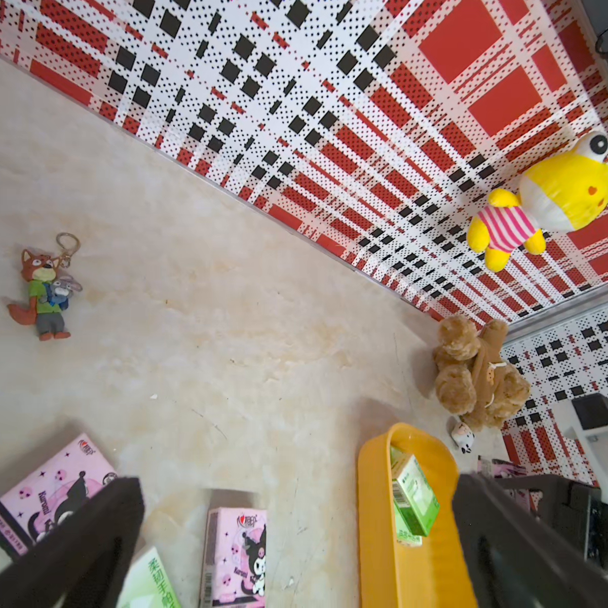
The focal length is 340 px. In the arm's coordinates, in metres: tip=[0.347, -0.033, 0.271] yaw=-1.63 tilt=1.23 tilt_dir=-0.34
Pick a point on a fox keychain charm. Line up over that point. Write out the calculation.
Fox keychain charm: pixel (45, 287)
Where the gripper would land: (80, 551)
Error right in the picture ~ -0.097 m
Error up in the picture ~ 0.175 m
Picture right, in the arm's axes = (cos(yaw), sin(yaw)) = (cos(-1.63), sin(-1.63)) = (-0.059, -0.998)
Picture up, in the arm's axes = (-sin(yaw), cos(yaw)) = (0.998, -0.059)
Move = error right * picture right + error up * picture up = -0.097 * (-0.059, -0.998) + 0.175 * (0.998, -0.059) = (0.180, 0.086) m
New position = tip + move = (0.347, -0.033) + (0.180, 0.086) = (0.527, 0.053) m
Distance to move = sqrt(0.180**2 + 0.086**2) = 0.199 m
Lined up already (within 0.02 m)? 0.199 >= 0.02, so no
